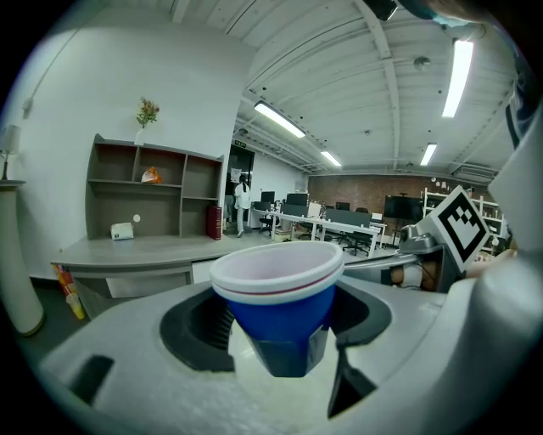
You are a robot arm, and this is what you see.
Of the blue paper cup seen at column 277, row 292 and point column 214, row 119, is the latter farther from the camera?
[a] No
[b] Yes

b

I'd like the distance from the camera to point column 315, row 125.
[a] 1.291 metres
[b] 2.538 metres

b

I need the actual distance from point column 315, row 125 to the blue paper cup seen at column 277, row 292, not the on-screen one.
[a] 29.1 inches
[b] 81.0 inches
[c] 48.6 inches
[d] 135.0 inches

d

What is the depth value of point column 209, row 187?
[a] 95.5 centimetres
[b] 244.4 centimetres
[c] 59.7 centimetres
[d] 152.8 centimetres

a

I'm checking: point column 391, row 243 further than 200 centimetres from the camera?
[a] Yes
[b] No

a

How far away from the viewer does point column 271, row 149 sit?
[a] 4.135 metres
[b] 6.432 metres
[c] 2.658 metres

a

